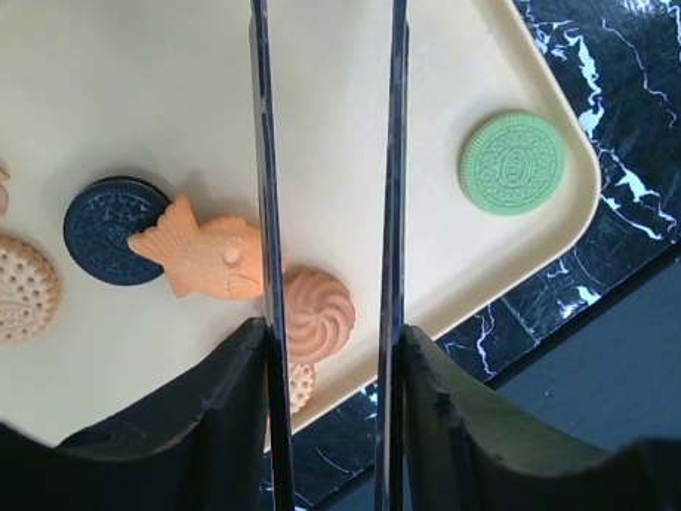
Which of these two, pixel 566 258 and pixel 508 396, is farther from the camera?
pixel 508 396

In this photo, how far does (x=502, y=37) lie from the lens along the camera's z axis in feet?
0.755

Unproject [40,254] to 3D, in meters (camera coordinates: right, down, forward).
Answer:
(-0.129, -0.001, 0.247)

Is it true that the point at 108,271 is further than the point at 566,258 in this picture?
No

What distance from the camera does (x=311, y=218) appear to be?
0.827ft

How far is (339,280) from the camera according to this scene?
0.260 metres

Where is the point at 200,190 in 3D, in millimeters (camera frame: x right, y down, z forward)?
(-59, -27, 243)

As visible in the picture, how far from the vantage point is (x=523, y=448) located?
7.1cm

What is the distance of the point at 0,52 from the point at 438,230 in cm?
18.9

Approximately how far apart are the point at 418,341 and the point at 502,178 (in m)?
0.139

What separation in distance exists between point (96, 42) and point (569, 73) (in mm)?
190

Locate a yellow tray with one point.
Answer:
(91, 33)

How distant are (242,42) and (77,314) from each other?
0.460ft

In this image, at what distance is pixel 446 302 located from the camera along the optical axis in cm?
27.2

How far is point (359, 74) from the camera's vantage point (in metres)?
0.232

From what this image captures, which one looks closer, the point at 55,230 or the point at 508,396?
the point at 55,230

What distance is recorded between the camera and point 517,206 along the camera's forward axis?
0.821 ft

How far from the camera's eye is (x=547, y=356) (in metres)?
0.292
